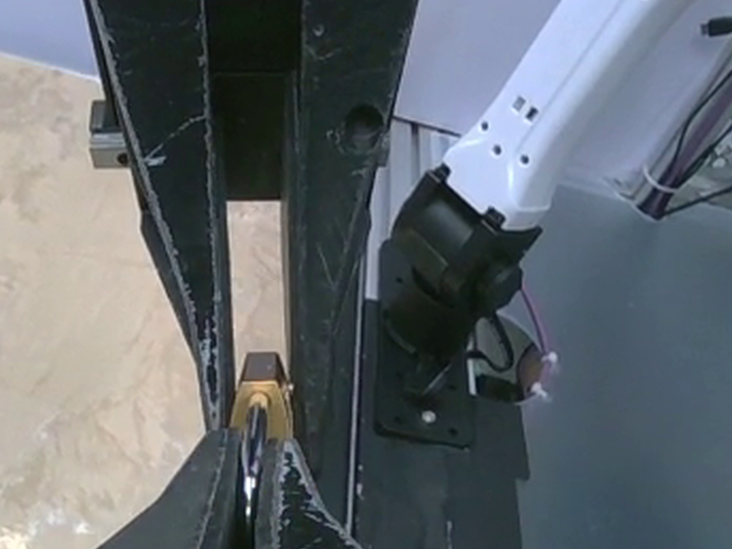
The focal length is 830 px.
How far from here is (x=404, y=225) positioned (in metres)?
0.56

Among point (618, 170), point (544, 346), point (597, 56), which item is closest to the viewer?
point (597, 56)

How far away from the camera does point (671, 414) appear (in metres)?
0.67

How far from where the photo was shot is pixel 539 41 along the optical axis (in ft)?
1.62

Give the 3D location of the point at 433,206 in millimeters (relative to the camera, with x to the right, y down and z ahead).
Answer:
(43, -43, 544)

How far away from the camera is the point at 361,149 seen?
16.7 centimetres

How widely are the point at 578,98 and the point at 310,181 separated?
1.161 ft

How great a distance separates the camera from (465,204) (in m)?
0.54

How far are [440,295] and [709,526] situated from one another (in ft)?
0.84

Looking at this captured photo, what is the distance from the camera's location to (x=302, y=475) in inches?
4.71

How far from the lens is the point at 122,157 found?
214mm

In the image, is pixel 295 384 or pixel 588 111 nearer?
pixel 295 384

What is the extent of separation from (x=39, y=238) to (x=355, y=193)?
0.49 metres

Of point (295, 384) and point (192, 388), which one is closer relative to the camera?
point (295, 384)

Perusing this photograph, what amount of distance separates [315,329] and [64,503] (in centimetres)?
35.6

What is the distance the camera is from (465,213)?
1.758ft

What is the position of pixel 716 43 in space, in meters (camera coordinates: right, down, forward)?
(0.314, -0.208, 0.781)

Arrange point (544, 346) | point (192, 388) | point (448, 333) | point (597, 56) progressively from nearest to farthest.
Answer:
point (597, 56) → point (192, 388) → point (448, 333) → point (544, 346)

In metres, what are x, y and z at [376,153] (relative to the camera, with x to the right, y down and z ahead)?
(0.002, -0.024, 0.168)

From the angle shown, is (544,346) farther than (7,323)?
Yes

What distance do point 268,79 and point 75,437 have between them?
1.250 feet

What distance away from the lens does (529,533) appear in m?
0.55

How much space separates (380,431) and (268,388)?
408 millimetres
